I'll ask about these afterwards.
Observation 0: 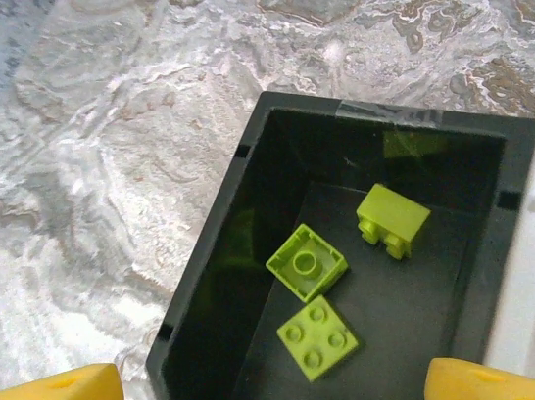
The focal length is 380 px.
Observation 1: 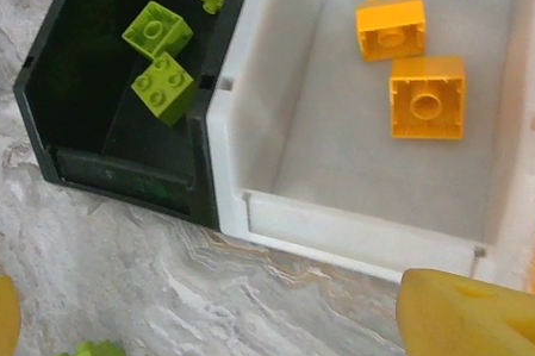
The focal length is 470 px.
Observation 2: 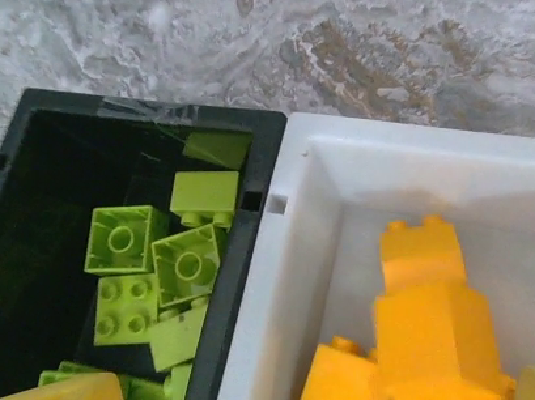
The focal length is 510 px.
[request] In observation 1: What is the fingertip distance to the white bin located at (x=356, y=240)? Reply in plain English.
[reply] Looks like 11 cm.
